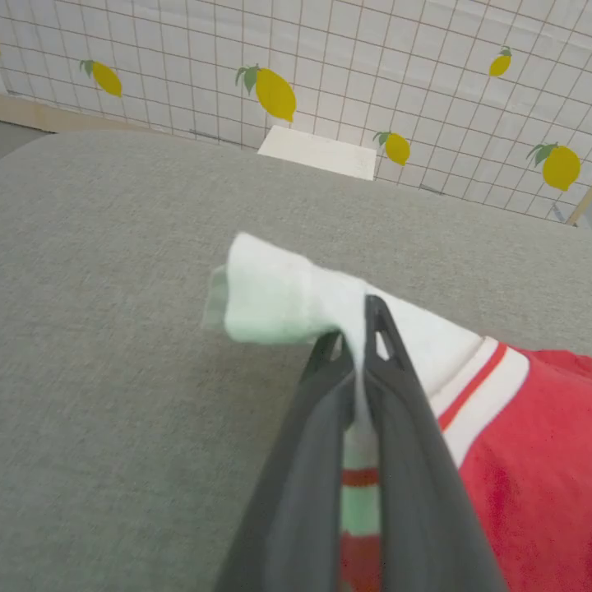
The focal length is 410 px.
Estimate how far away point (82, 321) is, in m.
0.197
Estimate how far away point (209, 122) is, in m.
0.842
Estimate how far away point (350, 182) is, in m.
0.336
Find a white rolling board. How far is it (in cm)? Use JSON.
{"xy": [289, 145], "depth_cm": 79.8}
